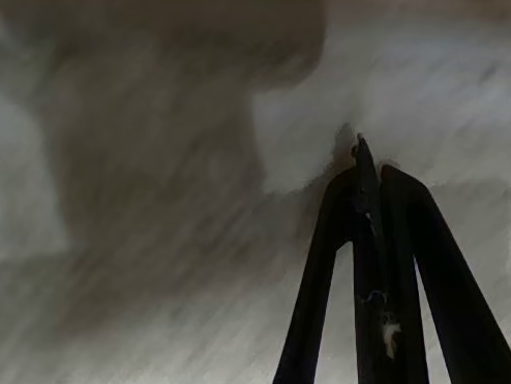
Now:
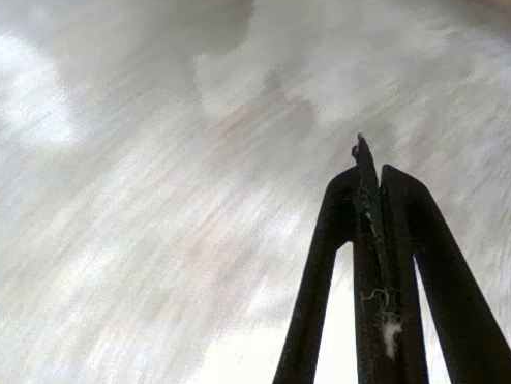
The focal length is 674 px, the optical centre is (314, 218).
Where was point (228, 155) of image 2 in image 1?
[34, 353]
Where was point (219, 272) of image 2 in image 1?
out of view
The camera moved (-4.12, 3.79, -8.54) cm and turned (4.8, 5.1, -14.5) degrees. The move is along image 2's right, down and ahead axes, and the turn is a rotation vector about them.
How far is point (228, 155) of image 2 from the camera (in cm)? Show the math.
Same point in image 1: (34, 353)
Lens distortion: small
With the camera's turn undone = (34, 353) rotated by (-4.8, -5.1, 14.5) degrees = (-78, 332)
Shift in x = -78 - 228 = -306 px
Pixels from centre = -78 - 314 = -392 px
Depth = (focal length * move right - pixels from centre * move ahead) / shift = (674 * (-4.12) - (-392) * (-8.54)) / (-306) = (-2776.88 - 3347.68) / (-306) = -6124.56 / (-306) = 20.0 cm
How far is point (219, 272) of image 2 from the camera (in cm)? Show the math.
Same point in image 1: out of view, so can't triangulate
Depth by eye ≈ 22.8 cm
